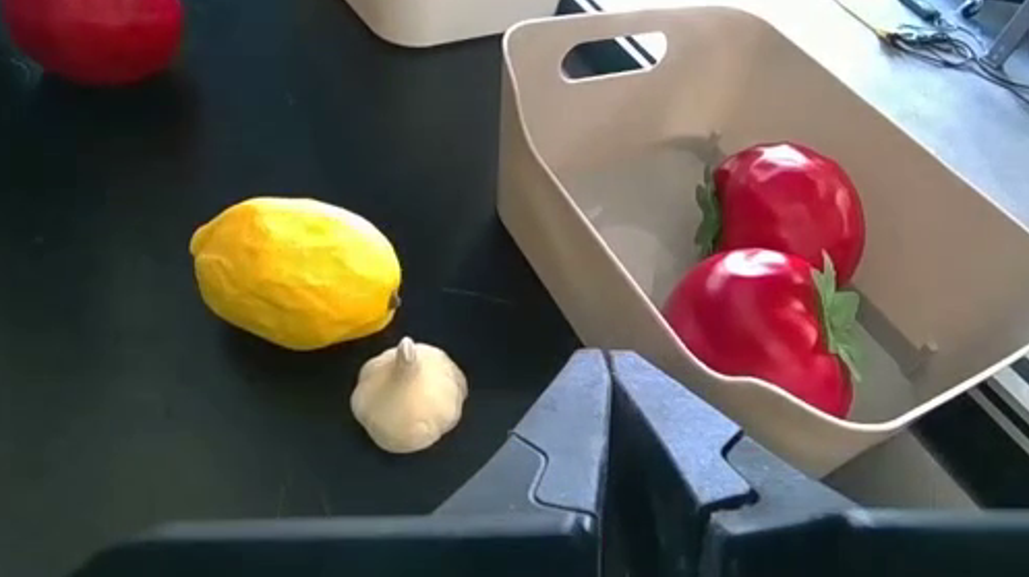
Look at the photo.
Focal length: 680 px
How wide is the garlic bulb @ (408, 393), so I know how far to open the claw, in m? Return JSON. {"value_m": 0.034}
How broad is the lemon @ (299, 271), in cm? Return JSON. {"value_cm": 6.5}
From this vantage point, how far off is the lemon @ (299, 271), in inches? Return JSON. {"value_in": 8.2}
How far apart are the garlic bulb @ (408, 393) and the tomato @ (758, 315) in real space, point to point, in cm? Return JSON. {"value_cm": 11.0}
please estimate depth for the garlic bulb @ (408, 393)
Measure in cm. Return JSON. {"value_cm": 20.8}
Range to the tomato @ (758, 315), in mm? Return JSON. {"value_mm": 205}
